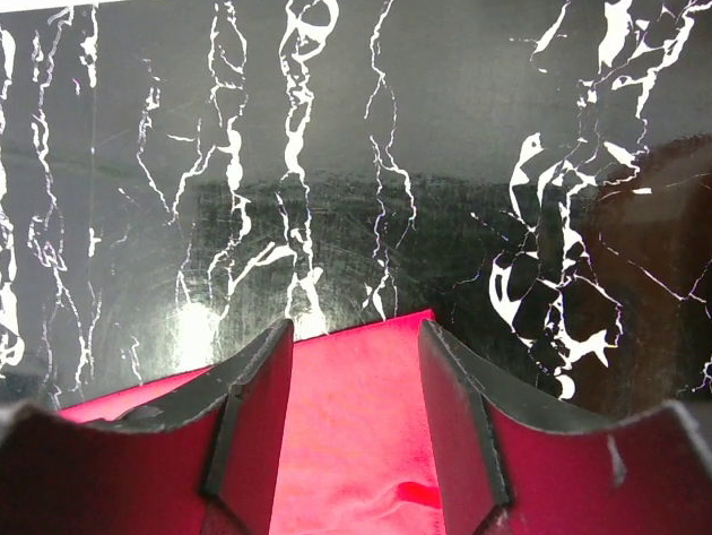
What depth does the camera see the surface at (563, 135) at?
17.5 cm
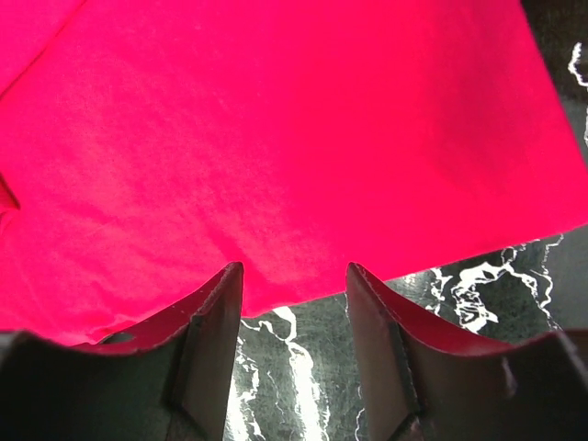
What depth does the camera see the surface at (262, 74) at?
21.5 cm
